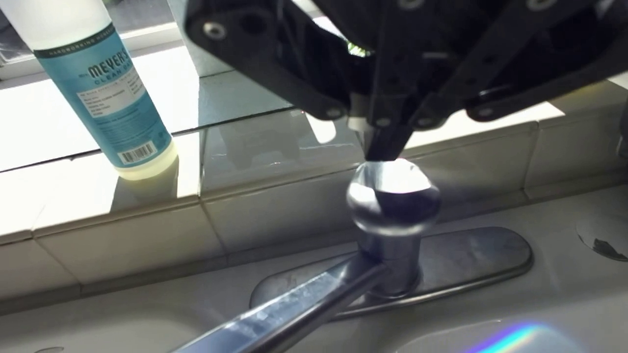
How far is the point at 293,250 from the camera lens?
0.32 meters

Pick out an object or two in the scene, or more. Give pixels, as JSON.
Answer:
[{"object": "blue-labelled soap bottle", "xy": [105, 92]}, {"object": "handle", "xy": [393, 210]}]
